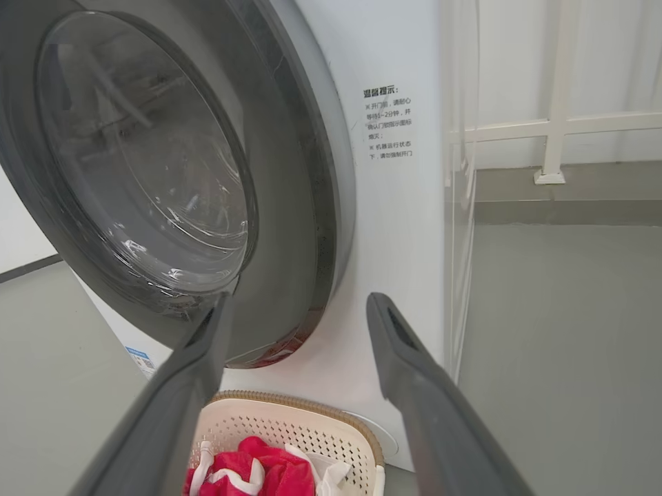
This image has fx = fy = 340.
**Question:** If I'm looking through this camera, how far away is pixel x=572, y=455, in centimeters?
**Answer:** I'd estimate 48.6 cm.

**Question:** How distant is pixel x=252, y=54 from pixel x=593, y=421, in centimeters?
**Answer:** My estimate is 65.1 cm.

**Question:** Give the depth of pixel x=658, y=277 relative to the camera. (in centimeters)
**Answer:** Roughly 74.0 cm from the viewpoint.

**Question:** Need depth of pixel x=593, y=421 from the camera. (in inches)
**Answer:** It's roughly 20.5 in from the lens.

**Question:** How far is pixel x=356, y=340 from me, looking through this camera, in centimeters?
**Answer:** Roughly 36.5 cm.

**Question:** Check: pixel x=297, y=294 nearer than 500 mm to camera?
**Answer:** Yes.

